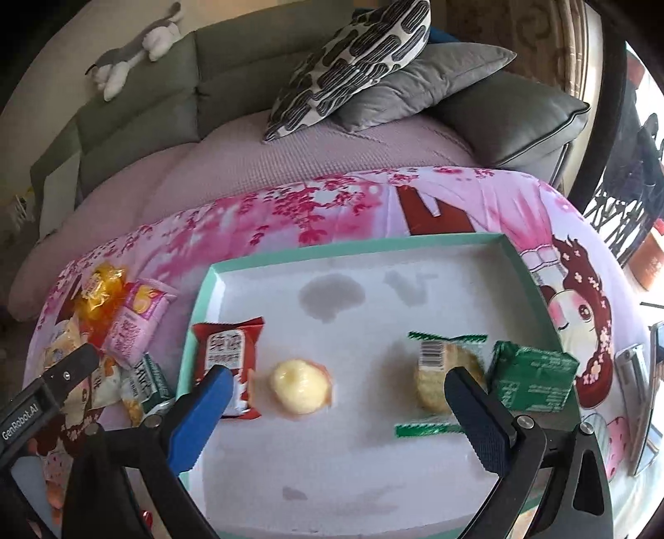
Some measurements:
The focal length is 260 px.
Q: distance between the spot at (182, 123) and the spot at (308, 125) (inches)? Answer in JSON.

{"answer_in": 26.3}

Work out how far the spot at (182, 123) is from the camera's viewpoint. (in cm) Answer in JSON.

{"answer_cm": 68.0}

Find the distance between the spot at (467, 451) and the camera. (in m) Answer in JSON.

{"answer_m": 0.136}

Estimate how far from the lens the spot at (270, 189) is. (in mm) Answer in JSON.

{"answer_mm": 344}

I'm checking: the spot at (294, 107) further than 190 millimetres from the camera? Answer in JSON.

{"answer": true}

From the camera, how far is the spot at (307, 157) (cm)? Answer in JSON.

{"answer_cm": 38.3}

